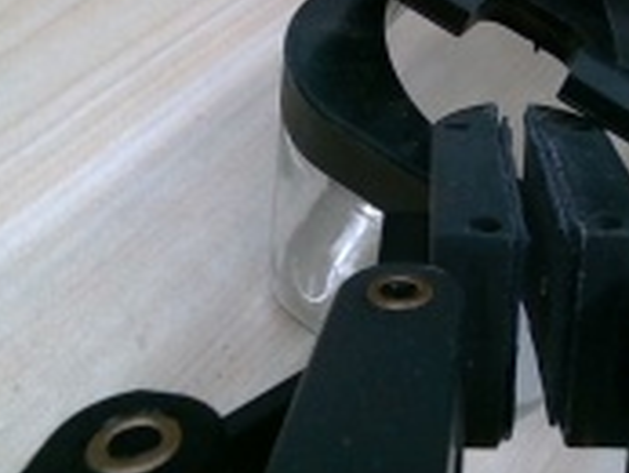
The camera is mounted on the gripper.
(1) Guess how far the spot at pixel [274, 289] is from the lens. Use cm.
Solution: 18.7 centimeters
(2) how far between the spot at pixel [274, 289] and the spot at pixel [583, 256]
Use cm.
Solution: 11.8 centimeters
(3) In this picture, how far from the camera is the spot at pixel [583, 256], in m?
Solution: 0.075 meters
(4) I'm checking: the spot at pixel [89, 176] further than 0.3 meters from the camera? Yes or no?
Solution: no
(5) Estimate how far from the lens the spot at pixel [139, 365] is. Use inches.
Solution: 7.0 inches
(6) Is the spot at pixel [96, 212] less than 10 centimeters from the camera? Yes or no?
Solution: no
